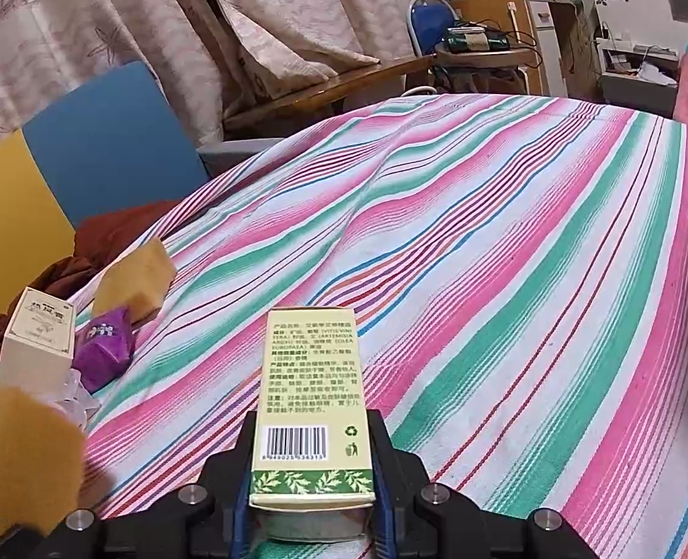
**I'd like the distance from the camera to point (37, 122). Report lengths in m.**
It's roughly 0.681 m from the lens.

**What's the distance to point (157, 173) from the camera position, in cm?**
Point (157, 173) sits about 85.3 cm away.

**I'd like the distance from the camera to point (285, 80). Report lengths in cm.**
Depth: 98.4 cm.

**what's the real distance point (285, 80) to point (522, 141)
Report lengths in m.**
Approximately 0.878 m.

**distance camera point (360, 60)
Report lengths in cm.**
Looks like 111.2 cm.

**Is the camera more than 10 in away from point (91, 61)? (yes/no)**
Yes.

